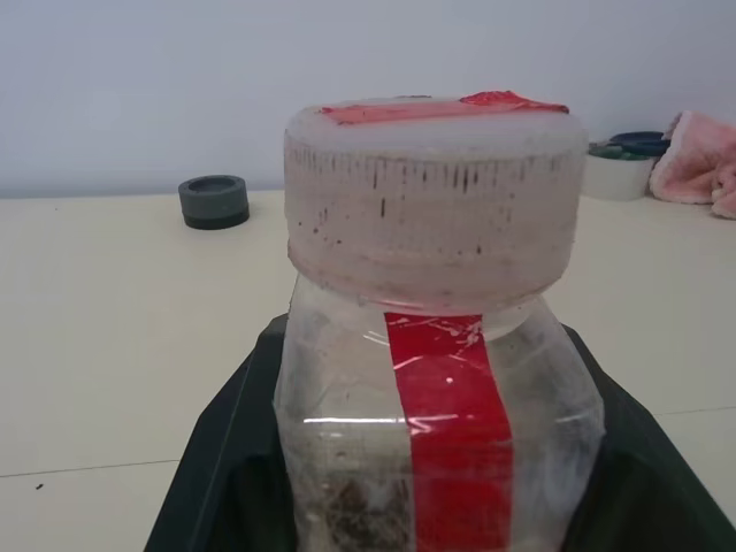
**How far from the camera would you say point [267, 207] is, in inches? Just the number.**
18.3

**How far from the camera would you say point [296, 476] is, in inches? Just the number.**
2.4

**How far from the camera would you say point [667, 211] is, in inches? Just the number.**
18.4

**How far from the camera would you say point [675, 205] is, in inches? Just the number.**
18.9

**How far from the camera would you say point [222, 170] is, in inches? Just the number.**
18.9

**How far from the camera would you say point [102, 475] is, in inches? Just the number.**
7.5

